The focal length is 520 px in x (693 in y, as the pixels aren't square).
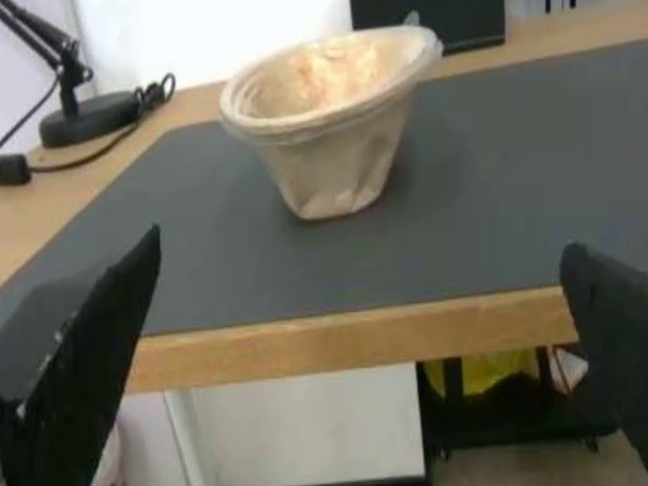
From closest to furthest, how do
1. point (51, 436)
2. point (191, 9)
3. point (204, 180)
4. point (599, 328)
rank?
point (51, 436) → point (599, 328) → point (204, 180) → point (191, 9)

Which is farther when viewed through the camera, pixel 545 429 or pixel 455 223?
pixel 545 429

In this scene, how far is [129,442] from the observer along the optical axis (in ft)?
3.841

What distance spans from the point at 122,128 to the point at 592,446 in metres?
1.135

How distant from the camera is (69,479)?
3.39 inches

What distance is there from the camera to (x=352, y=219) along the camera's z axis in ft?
1.156

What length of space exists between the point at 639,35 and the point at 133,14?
0.750m

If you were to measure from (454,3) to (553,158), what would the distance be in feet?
1.200

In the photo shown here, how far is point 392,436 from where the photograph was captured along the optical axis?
1.147 m

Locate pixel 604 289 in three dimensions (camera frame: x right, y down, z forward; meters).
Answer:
(0.058, 0.007, 0.107)

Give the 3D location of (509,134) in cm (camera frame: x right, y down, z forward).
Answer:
(14.6, -6.4, 41.5)

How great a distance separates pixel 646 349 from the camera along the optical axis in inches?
3.72

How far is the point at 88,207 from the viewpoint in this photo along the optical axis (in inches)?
18.81

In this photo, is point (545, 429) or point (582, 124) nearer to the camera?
point (582, 124)

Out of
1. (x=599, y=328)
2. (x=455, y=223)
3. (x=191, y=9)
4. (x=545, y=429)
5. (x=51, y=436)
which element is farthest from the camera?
(x=545, y=429)

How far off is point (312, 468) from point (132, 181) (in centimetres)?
82.4

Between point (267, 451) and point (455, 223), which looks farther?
point (267, 451)

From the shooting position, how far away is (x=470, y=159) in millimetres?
391

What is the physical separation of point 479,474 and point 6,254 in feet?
3.554

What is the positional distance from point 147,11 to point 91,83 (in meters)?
0.147

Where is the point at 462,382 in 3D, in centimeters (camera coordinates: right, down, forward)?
(34.1, 25.8, 128.2)

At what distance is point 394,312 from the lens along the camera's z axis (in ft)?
0.870

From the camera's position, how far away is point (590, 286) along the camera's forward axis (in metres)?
0.112
